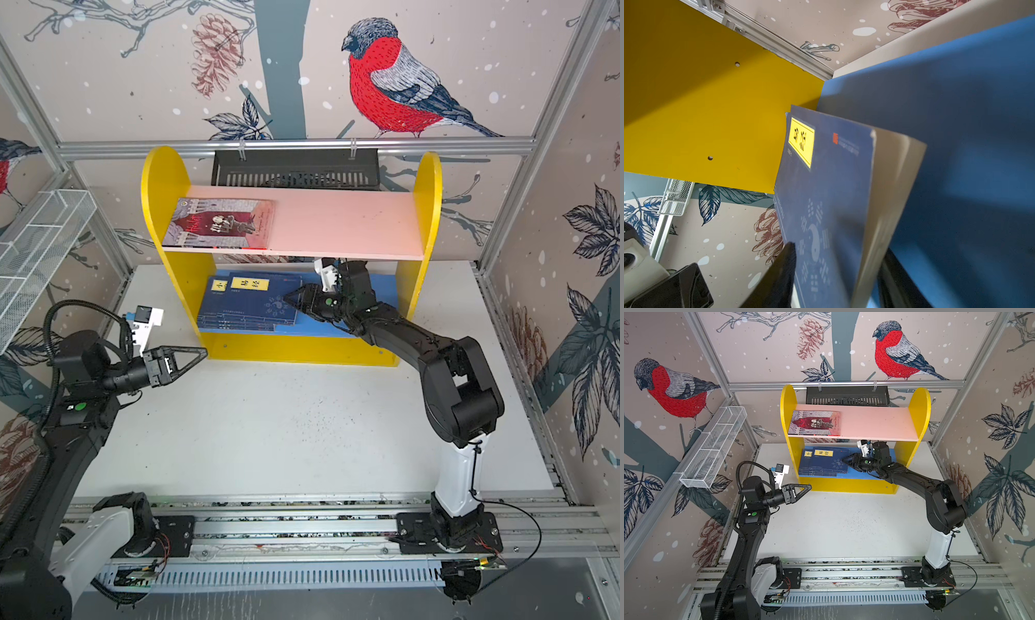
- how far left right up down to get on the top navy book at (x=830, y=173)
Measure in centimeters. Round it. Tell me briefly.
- Slide 0 centimeters to the left and 2 centimeters up.
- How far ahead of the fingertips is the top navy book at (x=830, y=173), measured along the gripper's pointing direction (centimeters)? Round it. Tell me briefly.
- 4 centimeters along the approach axis.
